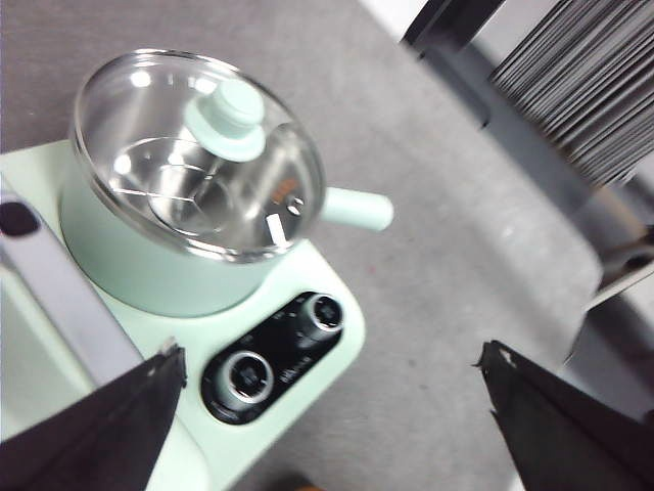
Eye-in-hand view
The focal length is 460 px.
(1) What movement along the gripper's own three axes takes its tips to the knob at (243, 381)?
Solution: Left by 5.9cm, down by 11.3cm and forward by 14.2cm
